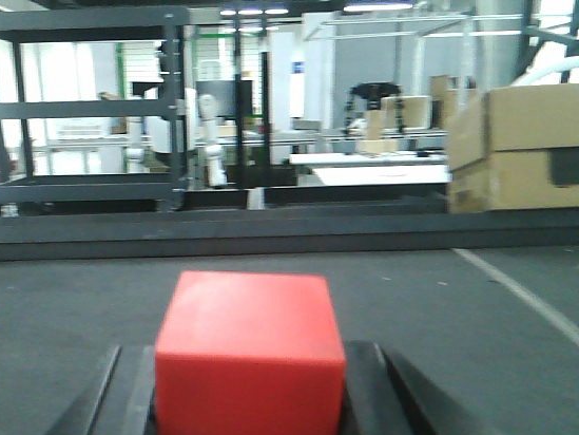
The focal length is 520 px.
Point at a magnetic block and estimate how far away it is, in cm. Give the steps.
Position in the image: (249, 356)
Edges: (156, 381), (342, 390)
Span in pixels = sqrt((342 - 156)**2 + (390 - 381)**2) = 186 px
True span ~ 3.1 cm
Distance from the camera = focal length * true span / span in pixels = 520 * 3.1 / 186 = 8.7 cm
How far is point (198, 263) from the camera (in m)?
1.100
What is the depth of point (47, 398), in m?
0.620
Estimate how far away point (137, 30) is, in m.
2.014
